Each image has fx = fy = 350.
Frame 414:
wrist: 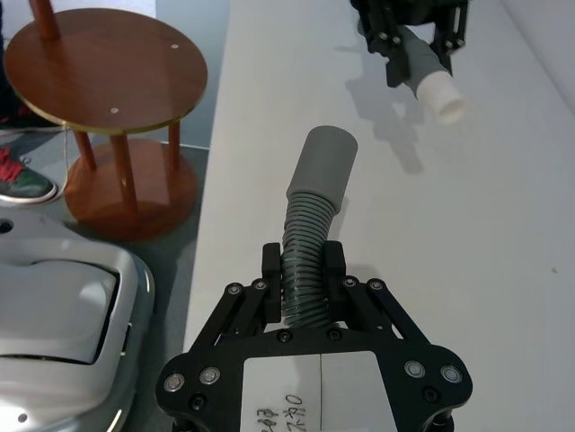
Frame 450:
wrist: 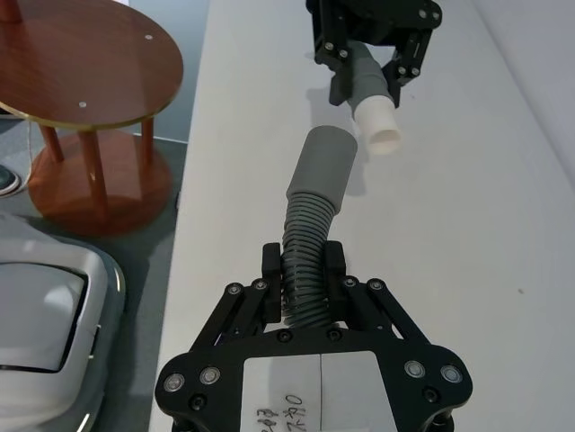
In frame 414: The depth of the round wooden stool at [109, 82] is 54 cm.
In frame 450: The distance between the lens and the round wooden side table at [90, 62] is 52 cm.
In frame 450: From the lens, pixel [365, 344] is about 12 cm away.
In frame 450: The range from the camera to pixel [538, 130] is 48 cm.
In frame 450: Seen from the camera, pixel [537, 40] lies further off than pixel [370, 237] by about 17 cm.
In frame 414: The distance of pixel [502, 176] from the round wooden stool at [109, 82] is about 56 cm.
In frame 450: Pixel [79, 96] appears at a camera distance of 49 cm.
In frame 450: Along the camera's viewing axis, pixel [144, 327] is 68 cm out.
